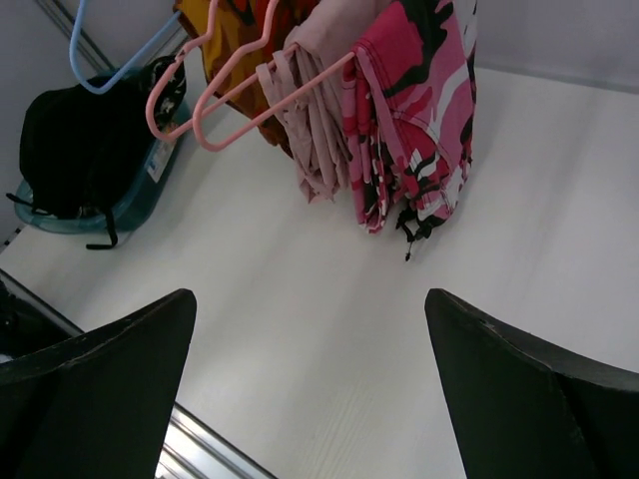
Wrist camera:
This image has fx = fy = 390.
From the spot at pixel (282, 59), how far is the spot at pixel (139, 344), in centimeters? 27.8
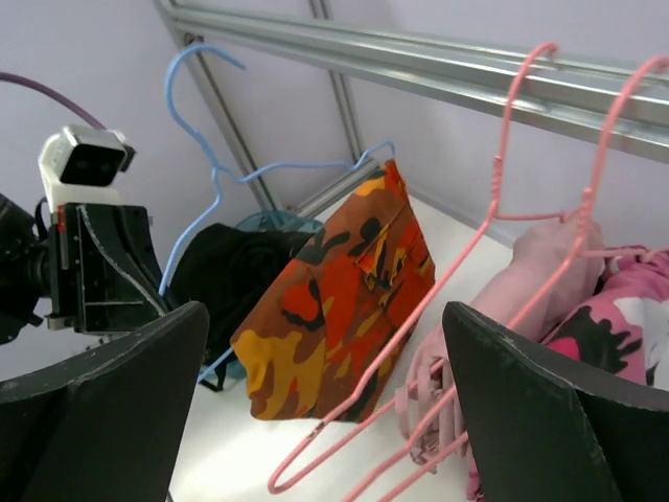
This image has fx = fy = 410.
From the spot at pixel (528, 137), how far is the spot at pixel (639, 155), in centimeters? 46.8
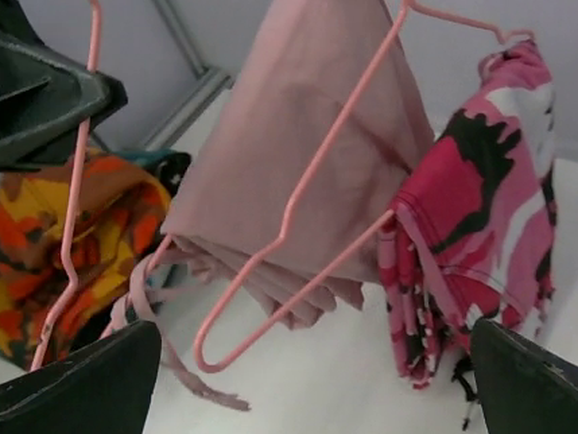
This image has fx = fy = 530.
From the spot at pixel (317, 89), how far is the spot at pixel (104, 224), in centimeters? 42.8
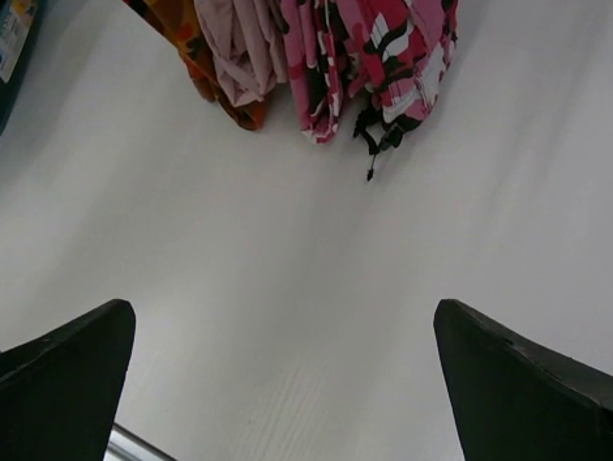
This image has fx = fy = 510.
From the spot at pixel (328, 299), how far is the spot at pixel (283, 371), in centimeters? 7.7
